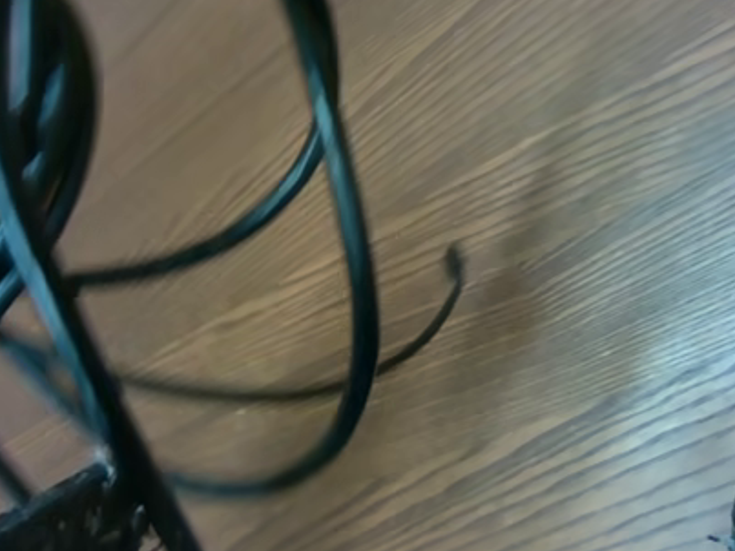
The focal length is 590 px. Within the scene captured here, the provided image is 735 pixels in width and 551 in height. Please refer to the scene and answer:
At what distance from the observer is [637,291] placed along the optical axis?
0.985 feet

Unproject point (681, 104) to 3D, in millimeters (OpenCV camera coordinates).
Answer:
(172, -94, 304)

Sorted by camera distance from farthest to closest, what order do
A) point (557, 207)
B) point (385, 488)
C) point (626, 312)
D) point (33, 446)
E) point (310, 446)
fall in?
point (33, 446) → point (310, 446) → point (385, 488) → point (557, 207) → point (626, 312)

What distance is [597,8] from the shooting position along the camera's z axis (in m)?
0.348

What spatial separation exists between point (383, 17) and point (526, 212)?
21.6 cm

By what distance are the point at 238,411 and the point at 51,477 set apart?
0.896 feet

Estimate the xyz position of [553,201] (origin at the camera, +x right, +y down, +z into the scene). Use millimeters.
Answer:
(111, -44, 342)

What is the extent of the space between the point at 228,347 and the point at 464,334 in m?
0.221

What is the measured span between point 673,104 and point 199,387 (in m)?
0.414

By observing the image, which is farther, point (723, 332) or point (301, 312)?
point (301, 312)

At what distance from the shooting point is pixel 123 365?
1.933 feet

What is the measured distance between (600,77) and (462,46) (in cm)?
11.0

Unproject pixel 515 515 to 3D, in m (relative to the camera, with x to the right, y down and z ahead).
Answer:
(0.082, 0.133, 0.320)

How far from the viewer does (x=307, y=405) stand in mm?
433

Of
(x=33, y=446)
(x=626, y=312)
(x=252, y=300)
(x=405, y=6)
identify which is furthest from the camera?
(x=33, y=446)

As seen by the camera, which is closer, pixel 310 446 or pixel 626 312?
pixel 626 312

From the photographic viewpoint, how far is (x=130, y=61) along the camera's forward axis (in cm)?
71.2

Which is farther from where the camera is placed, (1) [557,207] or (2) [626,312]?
(1) [557,207]

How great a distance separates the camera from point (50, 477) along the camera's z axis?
2.067ft

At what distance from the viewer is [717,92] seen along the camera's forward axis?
0.293 metres

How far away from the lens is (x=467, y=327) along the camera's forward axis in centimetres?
36.3

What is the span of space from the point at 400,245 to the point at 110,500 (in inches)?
12.97

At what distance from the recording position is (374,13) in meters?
0.474
